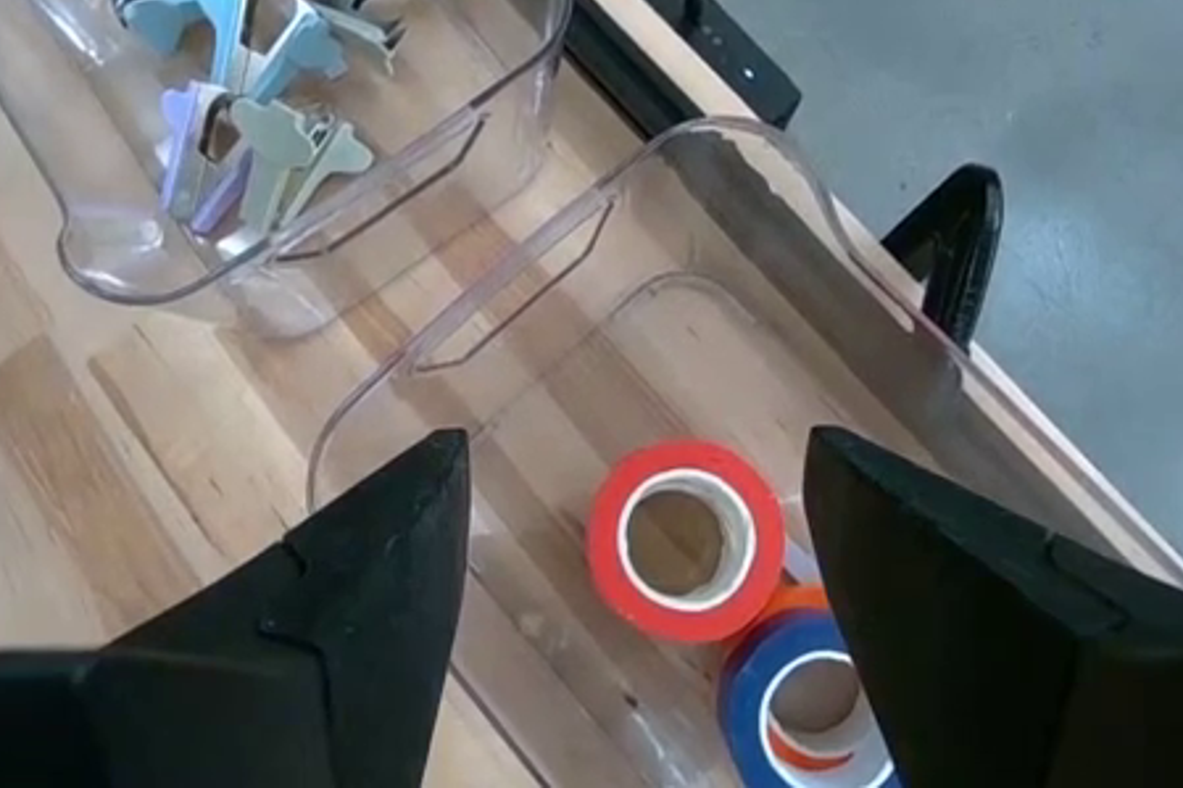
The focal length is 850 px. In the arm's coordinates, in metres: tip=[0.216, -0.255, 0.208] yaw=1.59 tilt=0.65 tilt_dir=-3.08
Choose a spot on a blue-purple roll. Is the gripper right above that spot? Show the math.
Blue-purple roll: at (804, 697)
Where the gripper would land: (618, 525)
Gap right in the picture ≈ 0.062 m
Gap up in the picture ≈ -0.054 m
Picture right, in the arm's axes = (cos(yaw), sin(yaw)) = (cos(1.59), sin(1.59)) = (-0.019, 1.000)
Picture up, in the arm's axes = (-sin(yaw), cos(yaw)) = (-1.000, -0.019)
Move = gap right × picture right + gap up × picture up = 0.062 × (-0.019, 1.000) + (-0.054) × (-1.000, -0.019) = (0.053, 0.063) m
Target = tip + move = (0.216, -0.255) + (0.053, 0.063) = (0.269, -0.192) m
Length of the move = √(0.053² + 0.063²) = 0.082 m
Lined up (within 0.02 m)? 0.082 ≥ 0.02, so no
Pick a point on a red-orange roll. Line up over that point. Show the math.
Red-orange roll: at (678, 538)
Where the gripper would land: (618, 525)
Gap right in the picture ≈ 0.023 m
Gap up in the picture ≈ -0.001 m
Picture right, in the arm's axes = (cos(yaw), sin(yaw)) = (cos(1.59), sin(1.59)) = (-0.019, 1.000)
Picture up, in the arm's axes = (-sin(yaw), cos(yaw)) = (-1.000, -0.019)
Move = gap right × picture right + gap up × picture up = 0.023 × (-0.019, 1.000) + (-0.001) × (-1.000, -0.019) = (0.001, 0.023) m
Target = tip + move = (0.216, -0.255) + (0.001, 0.023) = (0.217, -0.232) m
Length of the move = √(0.001² + 0.023²) = 0.023 m
Lined up before the move (within 0.02 m)? 0.023 ≥ 0.02, so no
